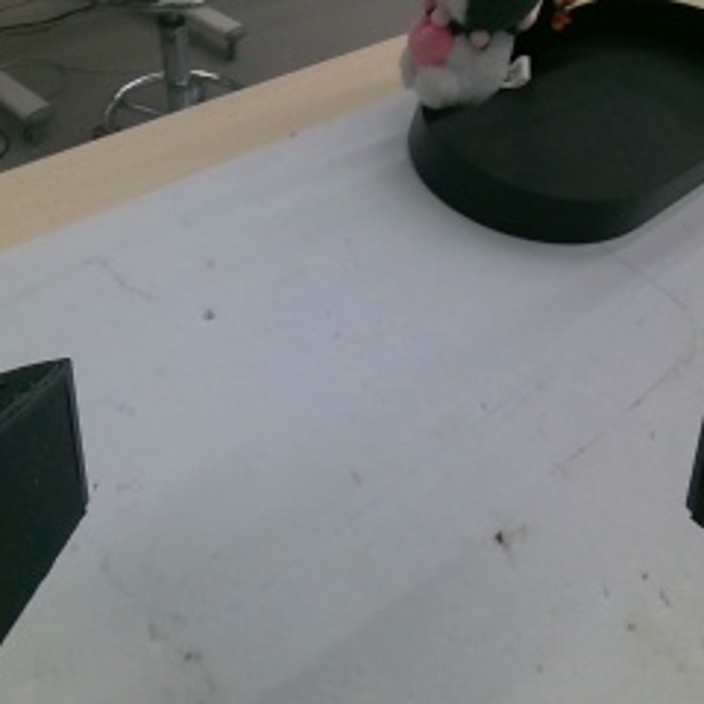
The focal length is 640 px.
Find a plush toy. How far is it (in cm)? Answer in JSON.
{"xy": [459, 66], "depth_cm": 33.4}
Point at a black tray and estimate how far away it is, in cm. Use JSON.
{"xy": [661, 89], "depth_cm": 44.7}
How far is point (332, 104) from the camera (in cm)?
44.0
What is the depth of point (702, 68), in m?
0.469
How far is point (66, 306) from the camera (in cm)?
28.7
